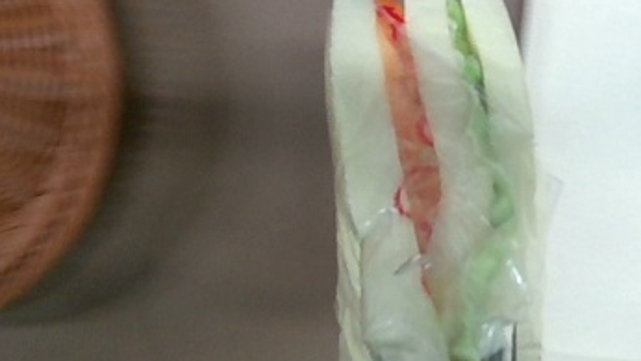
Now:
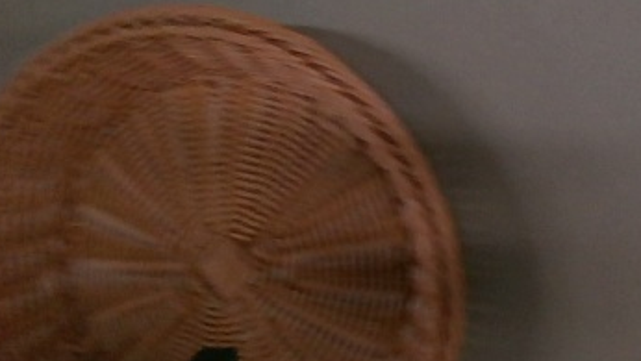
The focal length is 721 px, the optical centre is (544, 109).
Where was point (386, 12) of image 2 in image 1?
out of view
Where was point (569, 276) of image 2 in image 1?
[261, 58]
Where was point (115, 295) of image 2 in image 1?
out of view
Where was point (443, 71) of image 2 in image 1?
out of view
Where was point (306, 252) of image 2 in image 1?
out of view
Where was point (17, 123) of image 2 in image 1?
out of view
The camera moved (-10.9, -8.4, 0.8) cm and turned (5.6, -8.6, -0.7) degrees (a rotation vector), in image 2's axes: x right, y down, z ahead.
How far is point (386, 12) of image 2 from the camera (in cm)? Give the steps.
In image 1: out of view, so can't triangulate
Estimated depth ~ 40.1 cm
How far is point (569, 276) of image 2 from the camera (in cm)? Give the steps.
In image 1: (261, 58)
Lens distortion: small
With the camera's turn undone = (261, 58) rotated by (-5.6, 8.6, 0.7) degrees = (381, 127)
Parallax in x = 381 - 569 = -188 px
Pixels from centre = 381 - 544 = -163 px
Depth = (focal length * move right - pixels from centre * move ahead) / parallax = (721 * (-10.9) - (-163) * 0.8) / (-188) = (-7858.9 - (-130.4)) / (-188) = -7728.5 / (-188) = 41.1 cm
